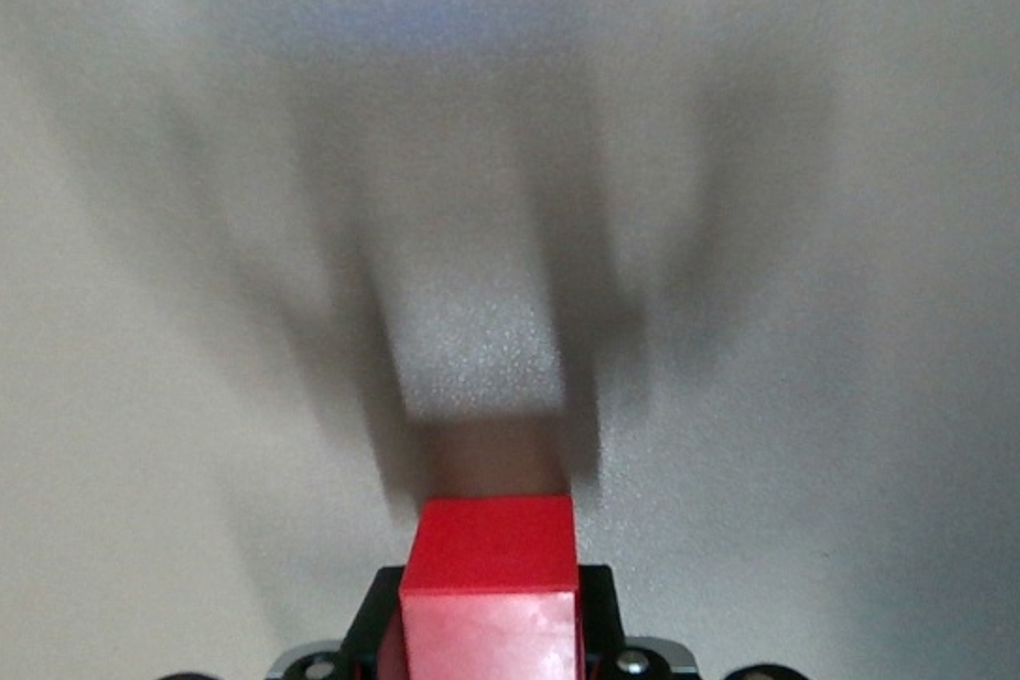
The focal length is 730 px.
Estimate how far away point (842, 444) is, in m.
0.170
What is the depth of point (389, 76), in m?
0.129
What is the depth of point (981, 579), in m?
0.192
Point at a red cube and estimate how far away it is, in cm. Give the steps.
Position in the image: (489, 590)
Edges: (403, 618), (578, 609)
Span in pixels = sqrt((578 - 403)^2 + (618 - 609)^2) = 175 px
True span: about 3.3 cm
Depth = focal length * true span / span in pixels = 730 * 3.3 / 175 = 13.8 cm
